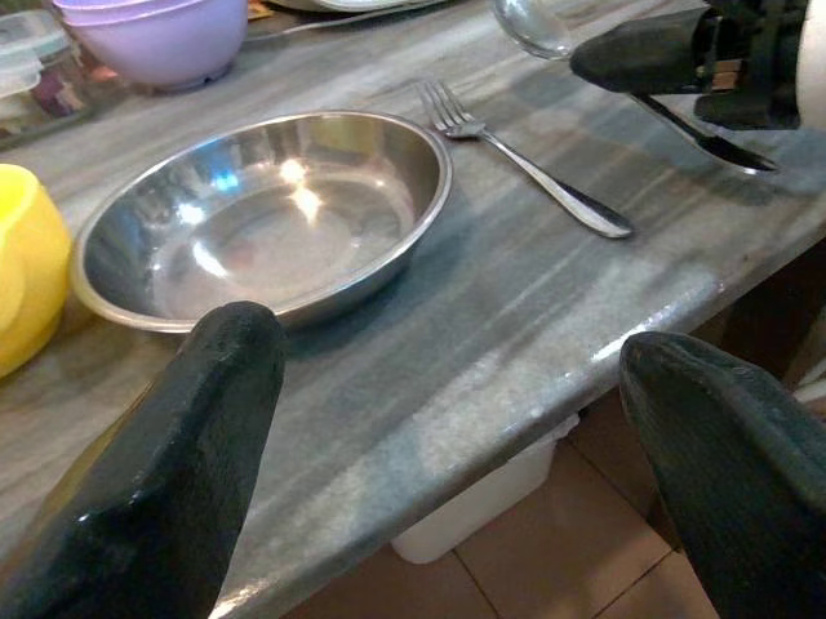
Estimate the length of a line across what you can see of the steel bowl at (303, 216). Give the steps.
Physical size ≈ 15.2 cm
Edges: (76, 292), (450, 167)
Size in the image = √((450 − 76)² + (292 − 167)²) = 394 px
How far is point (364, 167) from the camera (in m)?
0.258
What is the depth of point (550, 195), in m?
0.239
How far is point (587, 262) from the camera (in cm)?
20.4
